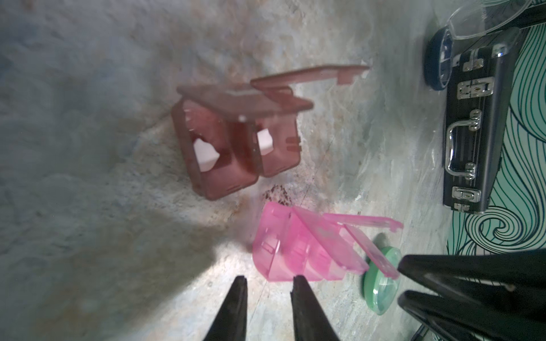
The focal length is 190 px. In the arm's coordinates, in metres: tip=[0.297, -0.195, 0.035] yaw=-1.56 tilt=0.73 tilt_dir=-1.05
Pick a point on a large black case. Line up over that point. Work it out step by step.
Large black case: pixel (482, 72)
Where the gripper would land: (241, 255)
Offset right in the picture ≈ 0.407 m
Offset up in the picture ≈ 0.166 m
Picture right, in the arm's axes = (cos(yaw), sin(yaw)) = (cos(-1.56), sin(-1.56)) = (0.011, -1.000)
Picture up, in the arm's axes = (-sin(yaw), cos(yaw)) = (1.000, 0.011)
Move = offset right · picture right + offset up · picture up = 0.407 · (0.011, -1.000) + 0.166 · (1.000, 0.011) = (0.170, -0.405) m
New position = tip + move = (0.297, -0.195) + (0.170, -0.405) = (0.467, -0.600) m
Length of the move = √(0.170² + (-0.405)²) = 0.439 m
Lined up before moving (within 0.02 m)? 0.439 ≥ 0.02, so no
